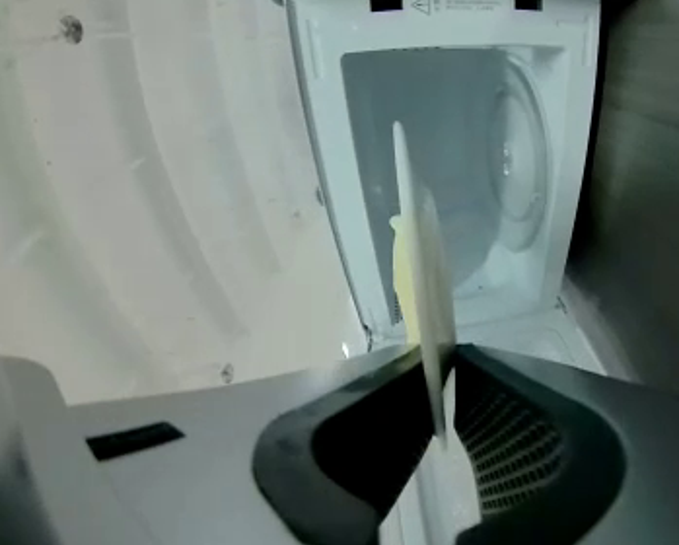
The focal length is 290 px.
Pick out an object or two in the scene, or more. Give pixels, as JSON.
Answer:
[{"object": "plate", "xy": [413, 255]}]

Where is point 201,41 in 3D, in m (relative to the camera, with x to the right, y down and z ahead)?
(-2.233, -3.028, 3.512)

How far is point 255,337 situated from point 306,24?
16.249 ft

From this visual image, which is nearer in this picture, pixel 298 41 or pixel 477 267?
pixel 298 41

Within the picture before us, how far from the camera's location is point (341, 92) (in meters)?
0.194

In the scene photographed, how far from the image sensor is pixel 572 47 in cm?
13.2

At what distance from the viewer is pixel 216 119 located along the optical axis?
4.169m

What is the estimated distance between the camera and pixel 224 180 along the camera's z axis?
4500 millimetres

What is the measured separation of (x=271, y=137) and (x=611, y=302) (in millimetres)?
5980

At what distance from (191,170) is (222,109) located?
113.7 centimetres

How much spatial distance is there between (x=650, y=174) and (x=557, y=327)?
230 millimetres

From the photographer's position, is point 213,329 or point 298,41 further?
point 213,329

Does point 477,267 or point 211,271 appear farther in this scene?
point 211,271

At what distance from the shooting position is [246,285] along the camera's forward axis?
16.323 ft

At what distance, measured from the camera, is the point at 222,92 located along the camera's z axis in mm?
4156

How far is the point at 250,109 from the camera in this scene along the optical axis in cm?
477.1

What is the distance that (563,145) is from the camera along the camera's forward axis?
0.640ft

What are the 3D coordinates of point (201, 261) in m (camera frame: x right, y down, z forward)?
(-1.875, -0.094, 4.165)
